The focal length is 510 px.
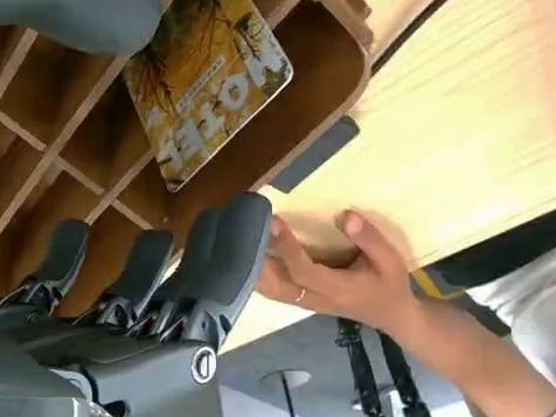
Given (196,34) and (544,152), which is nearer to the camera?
(196,34)

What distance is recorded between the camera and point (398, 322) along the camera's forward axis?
439 mm

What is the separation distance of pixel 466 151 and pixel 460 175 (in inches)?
1.16

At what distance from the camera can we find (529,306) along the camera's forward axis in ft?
2.622

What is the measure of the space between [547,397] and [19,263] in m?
0.473

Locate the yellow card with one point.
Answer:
(209, 76)

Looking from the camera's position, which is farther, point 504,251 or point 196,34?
point 504,251

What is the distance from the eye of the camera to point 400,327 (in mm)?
440

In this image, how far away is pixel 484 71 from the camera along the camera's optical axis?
332mm

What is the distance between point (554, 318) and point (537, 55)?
532 millimetres

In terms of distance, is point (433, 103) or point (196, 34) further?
point (433, 103)

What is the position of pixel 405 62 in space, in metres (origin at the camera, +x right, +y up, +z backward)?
(0.072, 0.084, -0.308)

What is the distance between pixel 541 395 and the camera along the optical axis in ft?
1.589

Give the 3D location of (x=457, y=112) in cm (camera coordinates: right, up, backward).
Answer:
(11.7, 6.3, -35.6)

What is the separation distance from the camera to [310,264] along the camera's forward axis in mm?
403

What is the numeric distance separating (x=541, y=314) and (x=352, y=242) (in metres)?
0.460

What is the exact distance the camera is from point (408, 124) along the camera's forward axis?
0.353 metres

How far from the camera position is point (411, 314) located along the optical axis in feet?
1.440
